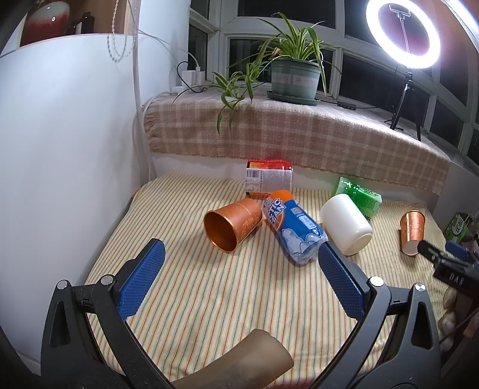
If the white cup @ [348, 229] and the small copper cup @ [242, 216] traded places, would the small copper cup @ [242, 216] end up to the left or right of the white cup @ [348, 229]?
right
If a robot asked for the item further left, in the camera's view, chose wrongly, which did it take, the white cup @ [348, 229] or the small copper cup @ [242, 216]?
the white cup
